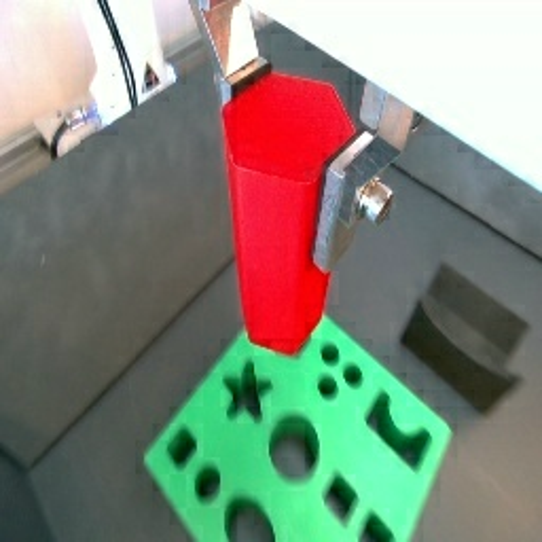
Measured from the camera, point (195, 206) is 488 millimeters away.
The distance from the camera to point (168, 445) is 346 millimeters.
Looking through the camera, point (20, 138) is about 668 millimeters away.
